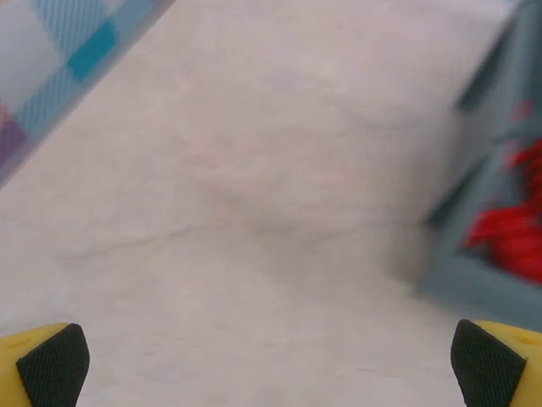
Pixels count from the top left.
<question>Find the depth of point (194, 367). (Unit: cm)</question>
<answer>Roughly 26.2 centimeters.</answer>
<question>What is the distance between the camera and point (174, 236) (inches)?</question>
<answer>Close to 12.1 inches.</answer>
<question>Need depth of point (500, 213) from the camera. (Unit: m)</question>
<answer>It's roughly 0.298 meters from the lens.</answer>
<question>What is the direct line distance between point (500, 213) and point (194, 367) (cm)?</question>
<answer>26.2 centimeters</answer>
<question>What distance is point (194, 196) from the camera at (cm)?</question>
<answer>32.6 centimeters.</answer>
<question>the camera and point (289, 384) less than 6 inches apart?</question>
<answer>no</answer>
